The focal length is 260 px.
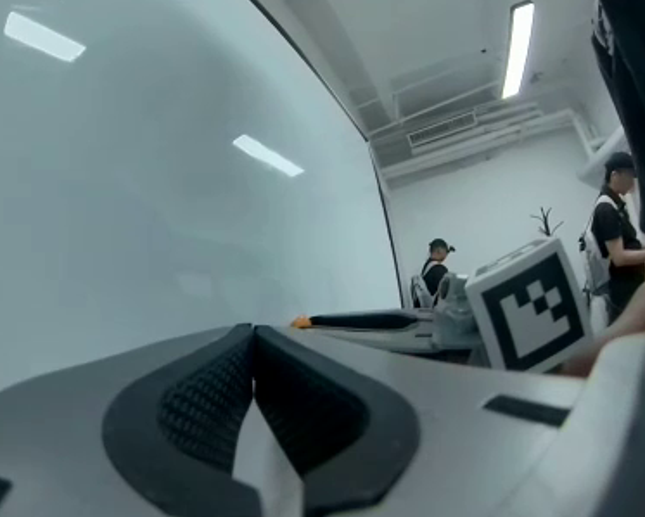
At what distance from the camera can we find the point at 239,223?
19.4cm

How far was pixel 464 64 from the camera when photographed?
249.7cm

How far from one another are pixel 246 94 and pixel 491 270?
25.7 cm

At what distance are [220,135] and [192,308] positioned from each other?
13.7 cm

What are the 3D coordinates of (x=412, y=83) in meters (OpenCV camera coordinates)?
(1.190, -2.006, 2.724)

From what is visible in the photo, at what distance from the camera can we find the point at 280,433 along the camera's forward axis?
0.101 m

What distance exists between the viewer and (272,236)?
0.232 m

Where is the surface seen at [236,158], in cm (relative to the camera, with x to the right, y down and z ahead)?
(-7.1, -8.3, 19.8)

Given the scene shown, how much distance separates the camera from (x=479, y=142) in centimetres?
315.2

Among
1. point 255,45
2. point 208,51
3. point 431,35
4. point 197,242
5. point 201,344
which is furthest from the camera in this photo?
point 431,35

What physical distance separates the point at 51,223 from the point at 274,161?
0.212 metres

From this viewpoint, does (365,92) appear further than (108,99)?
Yes

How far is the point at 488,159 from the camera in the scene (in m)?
3.574

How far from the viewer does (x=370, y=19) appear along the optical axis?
1.773 metres

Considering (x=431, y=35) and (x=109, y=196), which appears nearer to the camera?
(x=109, y=196)

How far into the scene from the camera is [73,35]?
0.068 metres

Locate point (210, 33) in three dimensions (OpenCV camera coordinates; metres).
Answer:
(-0.101, -0.220, 0.179)

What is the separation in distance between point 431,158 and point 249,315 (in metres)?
3.901

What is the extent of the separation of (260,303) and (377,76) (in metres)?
3.163

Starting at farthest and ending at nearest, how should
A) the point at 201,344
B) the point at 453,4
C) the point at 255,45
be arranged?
the point at 453,4, the point at 255,45, the point at 201,344

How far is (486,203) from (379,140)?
70.08 inches

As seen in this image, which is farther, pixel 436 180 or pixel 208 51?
pixel 436 180

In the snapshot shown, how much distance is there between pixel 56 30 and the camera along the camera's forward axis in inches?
2.29
